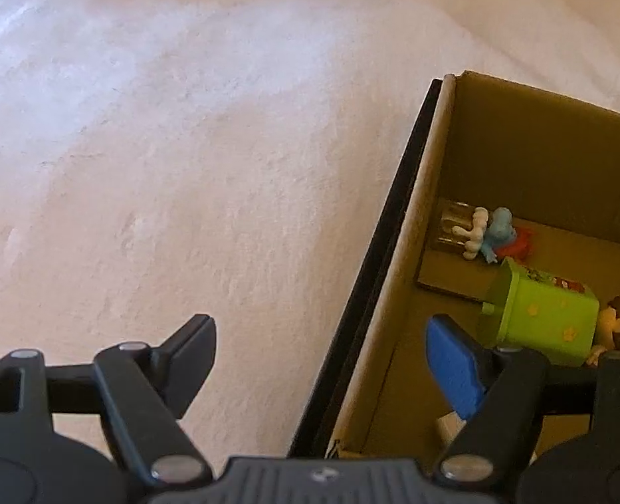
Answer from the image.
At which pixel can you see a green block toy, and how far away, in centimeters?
x=541, y=312, 20 cm
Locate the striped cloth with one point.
not in this picture
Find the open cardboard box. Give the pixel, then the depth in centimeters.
x=567, y=161, 24 cm
